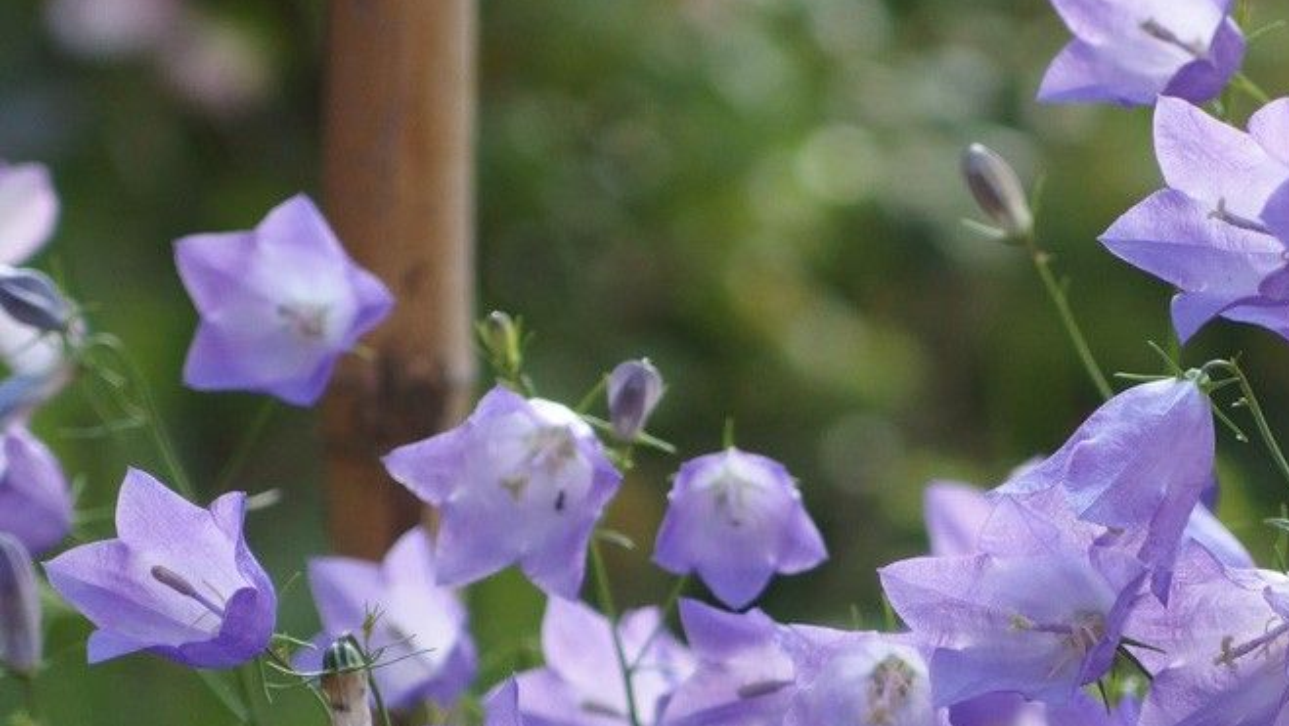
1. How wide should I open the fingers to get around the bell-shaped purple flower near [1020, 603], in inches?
Roughly 1.0 in.
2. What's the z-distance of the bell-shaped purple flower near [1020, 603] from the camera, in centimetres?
Maybe 39.4 cm.
